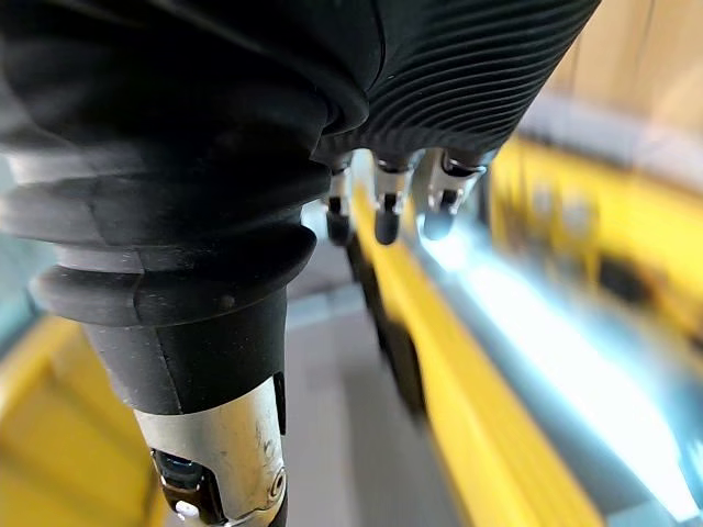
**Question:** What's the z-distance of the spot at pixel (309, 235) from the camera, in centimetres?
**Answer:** 7.9 centimetres

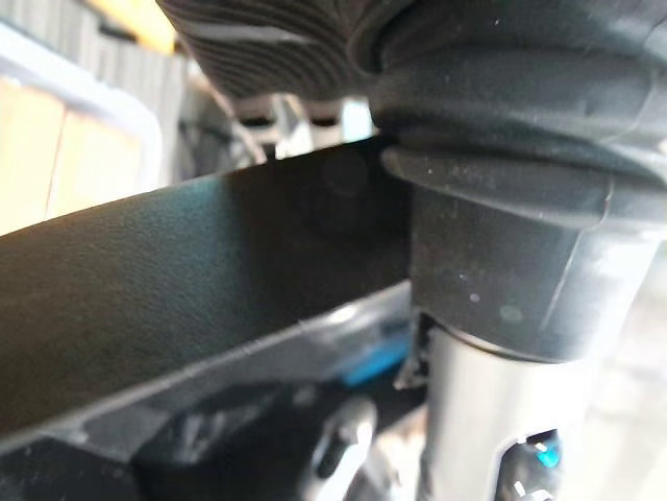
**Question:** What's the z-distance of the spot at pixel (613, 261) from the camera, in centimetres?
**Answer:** 6.4 centimetres

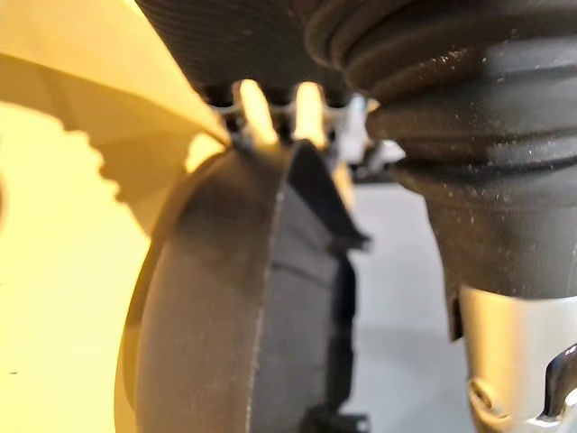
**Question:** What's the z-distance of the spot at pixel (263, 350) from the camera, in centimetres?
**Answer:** 18.0 centimetres

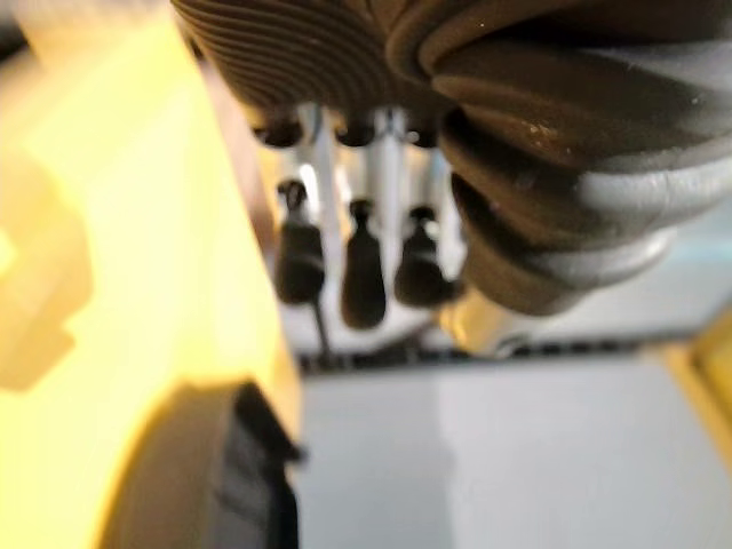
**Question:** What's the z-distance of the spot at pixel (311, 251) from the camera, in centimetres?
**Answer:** 11.5 centimetres

